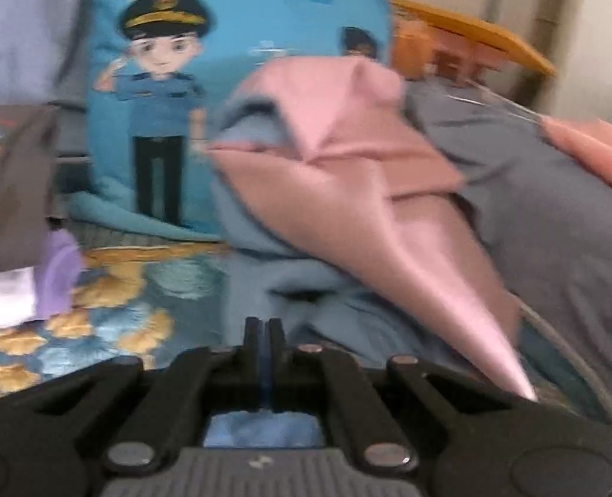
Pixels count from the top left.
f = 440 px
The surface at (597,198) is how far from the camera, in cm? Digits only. 38.8
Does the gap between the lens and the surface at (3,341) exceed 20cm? Yep.
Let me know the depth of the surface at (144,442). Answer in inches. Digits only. 2.4
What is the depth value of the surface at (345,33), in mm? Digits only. 494
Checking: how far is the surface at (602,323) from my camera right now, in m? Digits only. 0.356
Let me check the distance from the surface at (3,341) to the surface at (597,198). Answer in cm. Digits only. 55.1
